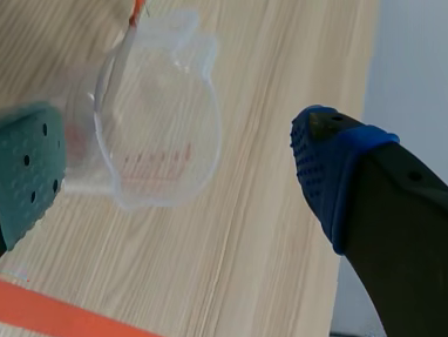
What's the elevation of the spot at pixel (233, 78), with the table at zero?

0.0 centimetres.

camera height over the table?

26.5 centimetres.

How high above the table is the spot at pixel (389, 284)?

22.9 centimetres.

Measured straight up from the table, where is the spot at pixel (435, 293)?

24.0 centimetres.

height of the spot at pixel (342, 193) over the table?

21.7 centimetres.

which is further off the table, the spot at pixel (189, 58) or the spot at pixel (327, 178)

The spot at pixel (327, 178).

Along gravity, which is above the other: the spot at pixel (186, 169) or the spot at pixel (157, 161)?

The spot at pixel (186, 169).

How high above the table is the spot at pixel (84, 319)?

0.0 centimetres.

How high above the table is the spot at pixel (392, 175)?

23.1 centimetres.

